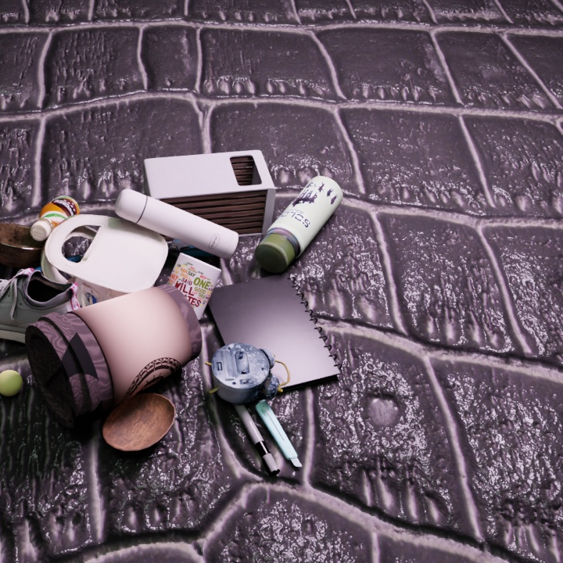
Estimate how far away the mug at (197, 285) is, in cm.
121.4
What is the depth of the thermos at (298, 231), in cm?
134.2
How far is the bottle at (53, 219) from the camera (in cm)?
129.8
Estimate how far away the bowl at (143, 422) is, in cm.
106.1
